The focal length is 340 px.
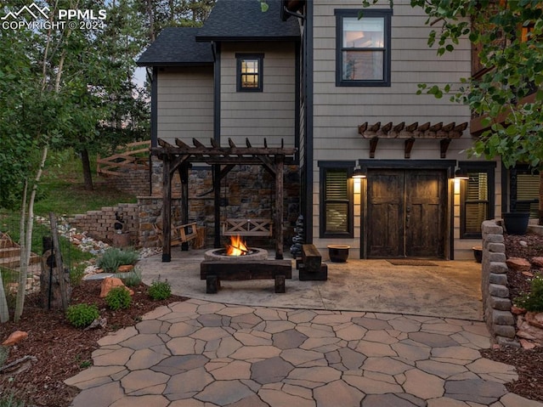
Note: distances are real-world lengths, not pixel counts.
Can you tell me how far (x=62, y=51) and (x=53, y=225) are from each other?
215 centimetres

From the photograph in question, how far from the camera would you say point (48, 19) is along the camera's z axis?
13.7 feet

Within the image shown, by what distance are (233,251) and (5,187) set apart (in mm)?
3557

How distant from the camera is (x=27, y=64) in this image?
3783mm

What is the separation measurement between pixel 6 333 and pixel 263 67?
8479 millimetres

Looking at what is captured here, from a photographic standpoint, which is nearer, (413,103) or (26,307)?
(26,307)

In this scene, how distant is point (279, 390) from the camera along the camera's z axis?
2.70 meters

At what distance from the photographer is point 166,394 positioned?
265 centimetres

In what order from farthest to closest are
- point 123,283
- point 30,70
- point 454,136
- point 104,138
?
point 104,138 > point 454,136 > point 123,283 > point 30,70

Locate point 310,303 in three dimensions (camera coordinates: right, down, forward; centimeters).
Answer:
(55, 140, 478)

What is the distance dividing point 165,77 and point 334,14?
5.87m

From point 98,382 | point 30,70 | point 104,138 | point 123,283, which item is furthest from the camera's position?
point 104,138

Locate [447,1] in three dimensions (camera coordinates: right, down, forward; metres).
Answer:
(1.10, -1.26, 2.13)

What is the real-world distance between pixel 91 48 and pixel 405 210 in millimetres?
6774

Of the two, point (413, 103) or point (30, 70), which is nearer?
point (30, 70)

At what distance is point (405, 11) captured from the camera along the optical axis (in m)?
7.52

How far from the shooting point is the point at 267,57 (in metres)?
9.74

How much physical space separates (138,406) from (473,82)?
3588mm

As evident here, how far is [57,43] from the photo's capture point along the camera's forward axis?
13.9ft

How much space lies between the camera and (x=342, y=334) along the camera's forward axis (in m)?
3.80

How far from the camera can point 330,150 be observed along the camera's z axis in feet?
25.4

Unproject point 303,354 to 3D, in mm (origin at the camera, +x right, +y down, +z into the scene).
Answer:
(313, 1464, 3312)

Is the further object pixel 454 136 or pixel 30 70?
pixel 454 136
